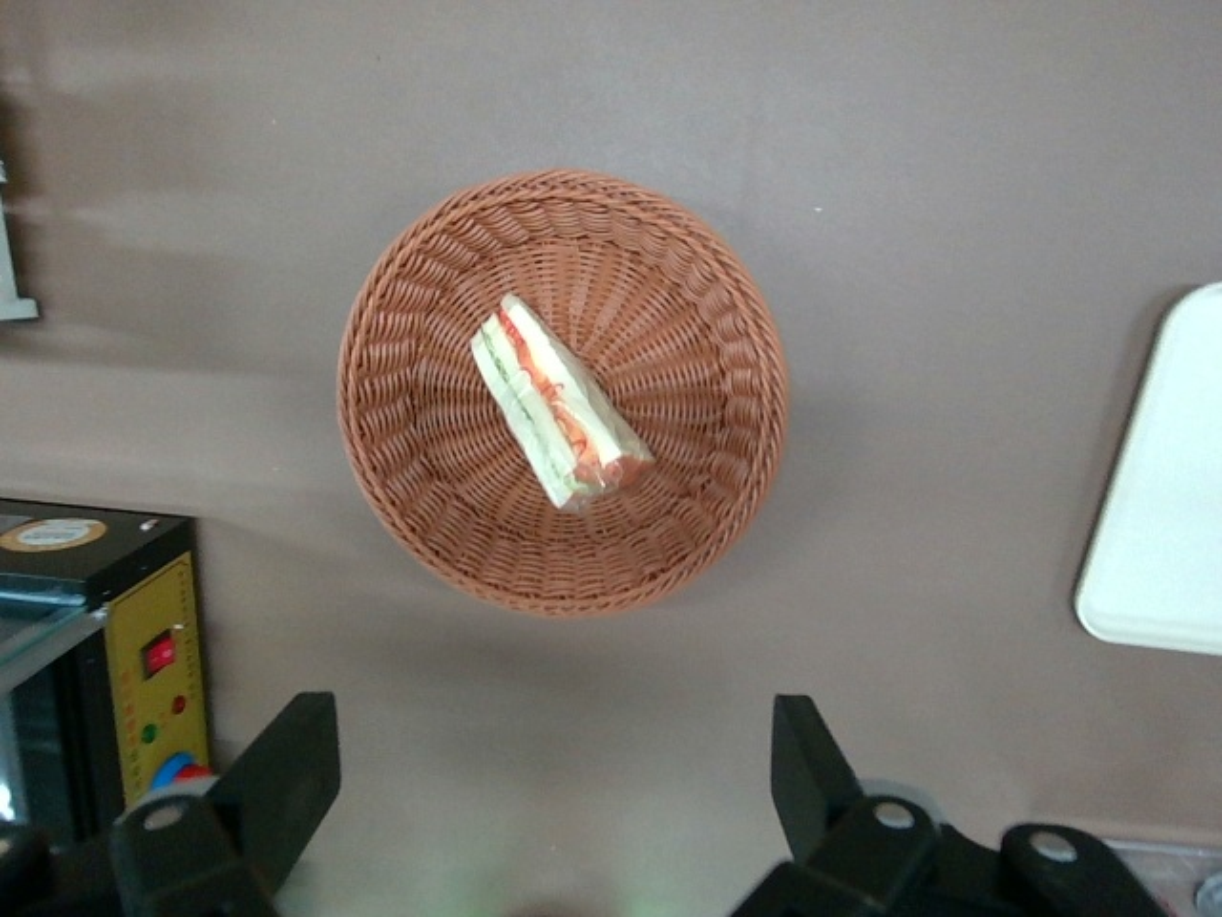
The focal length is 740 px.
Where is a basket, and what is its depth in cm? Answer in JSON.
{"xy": [430, 497], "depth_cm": 53.4}
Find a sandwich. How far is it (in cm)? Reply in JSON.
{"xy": [556, 402], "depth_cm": 43.6}
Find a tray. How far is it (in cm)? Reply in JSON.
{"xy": [1165, 497], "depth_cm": 52.9}
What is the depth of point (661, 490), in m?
0.534
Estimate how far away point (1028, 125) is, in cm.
47.0
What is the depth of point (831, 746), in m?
0.126
